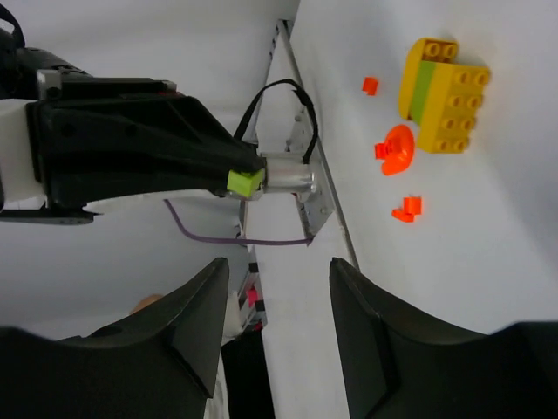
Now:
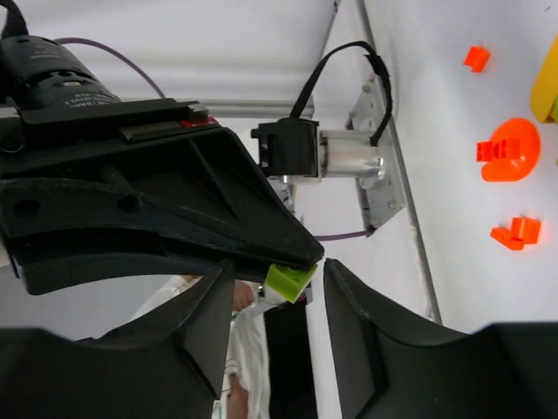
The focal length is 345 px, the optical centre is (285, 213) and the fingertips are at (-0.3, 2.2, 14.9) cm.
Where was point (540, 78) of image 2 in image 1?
[401, 88]
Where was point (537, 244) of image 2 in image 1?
[421, 214]
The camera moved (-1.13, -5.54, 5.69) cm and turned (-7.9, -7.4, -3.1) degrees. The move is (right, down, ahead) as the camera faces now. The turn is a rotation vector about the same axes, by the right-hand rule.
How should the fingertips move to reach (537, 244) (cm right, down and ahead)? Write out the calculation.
Same point in image 1: (421, 214)
Lens distortion: small
With the camera's turn undone = (421, 214) rotated by (7.9, 7.4, 3.1) degrees = (478, 174)
Parallax in y = 174 - 244 = -70 px
Pixels from centre = 174 - 213 = -39 px
Depth = (focal length × move down - pixels from centre × move ahead) / parallax = (345 × (-5.54) - (-39) × 5.69) / (-70) = (-1911.3 - (-221.91)) / (-70) = -1689.39 / (-70) = 24.1 cm
Right of the camera ≈ 17.9 cm
Down from the camera ≈ 2.2 cm
From the fingertips = (right, down, depth) - fingertips = (17.9, 2.2, 24.1) - (-0.3, 2.2, 14.9) = (18.2, 0.0, 9.2) cm
Is that point where the fingertips would close? no
